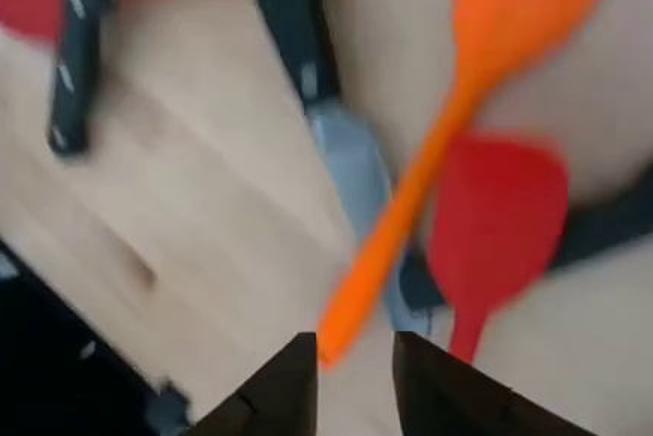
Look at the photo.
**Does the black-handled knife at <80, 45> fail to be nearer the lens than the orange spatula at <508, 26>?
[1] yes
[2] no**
[1]

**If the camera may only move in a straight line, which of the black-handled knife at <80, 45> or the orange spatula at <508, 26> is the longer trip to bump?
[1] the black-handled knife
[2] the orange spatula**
[1]

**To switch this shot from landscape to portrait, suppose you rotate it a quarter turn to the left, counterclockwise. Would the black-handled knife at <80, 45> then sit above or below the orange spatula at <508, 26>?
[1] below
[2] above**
[1]

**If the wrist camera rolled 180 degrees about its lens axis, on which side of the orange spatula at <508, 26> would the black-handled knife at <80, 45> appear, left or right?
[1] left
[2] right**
[2]

